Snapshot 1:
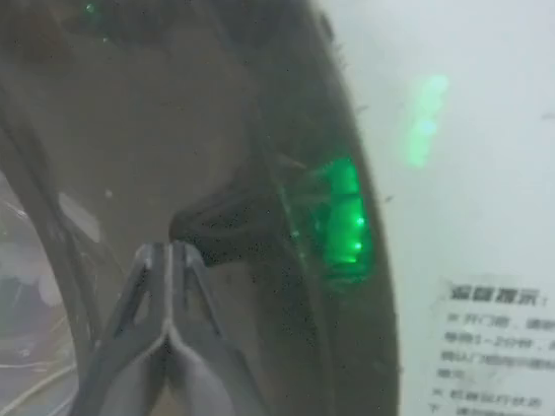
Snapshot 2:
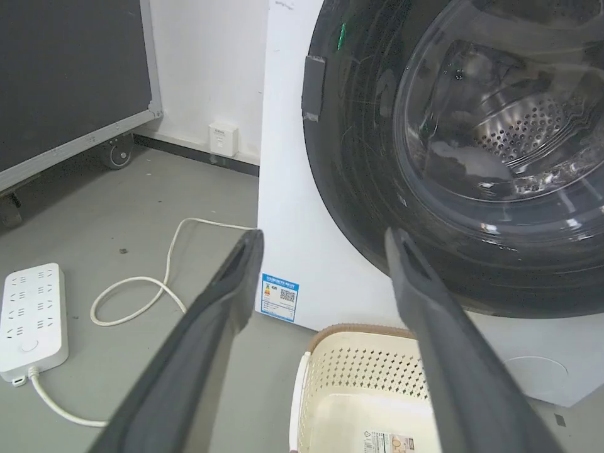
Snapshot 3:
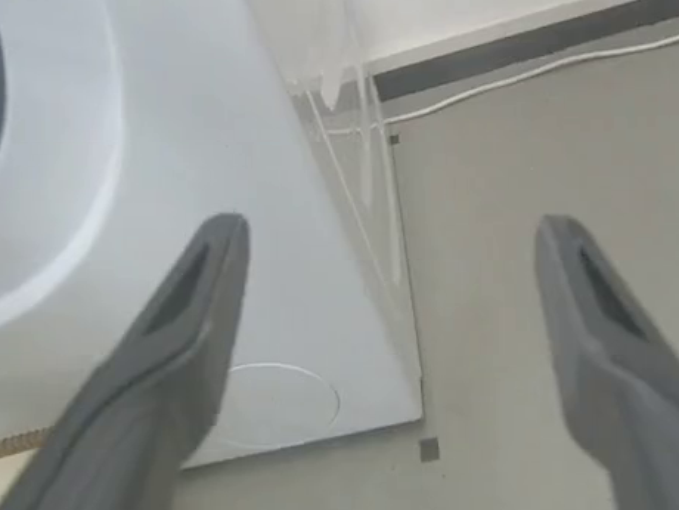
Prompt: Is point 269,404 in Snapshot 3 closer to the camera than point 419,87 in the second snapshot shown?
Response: no

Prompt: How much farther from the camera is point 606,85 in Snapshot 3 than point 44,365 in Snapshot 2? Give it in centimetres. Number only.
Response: 34.9

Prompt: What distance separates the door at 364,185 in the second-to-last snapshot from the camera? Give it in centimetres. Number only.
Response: 36.1

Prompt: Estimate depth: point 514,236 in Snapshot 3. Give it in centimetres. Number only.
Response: 75.7

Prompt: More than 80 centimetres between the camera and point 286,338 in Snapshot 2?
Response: no

